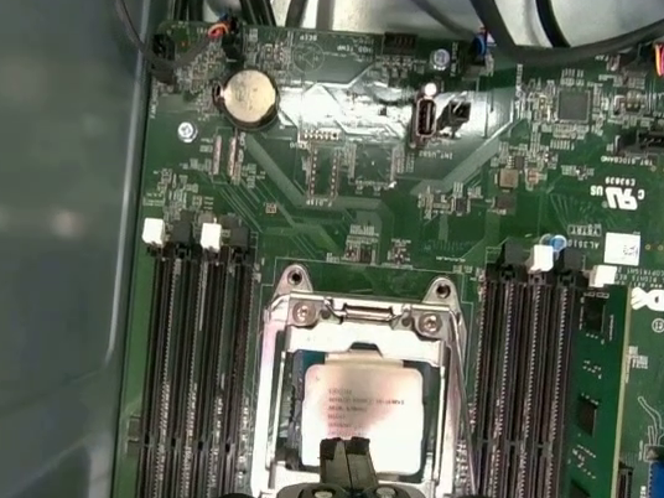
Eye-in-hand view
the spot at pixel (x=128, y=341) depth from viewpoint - 187 millimeters
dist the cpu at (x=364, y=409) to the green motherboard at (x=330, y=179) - 88 millimeters
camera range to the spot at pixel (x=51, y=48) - 130 millimeters
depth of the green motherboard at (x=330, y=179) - 192 millimeters
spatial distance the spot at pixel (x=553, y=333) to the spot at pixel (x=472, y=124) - 86 millimeters
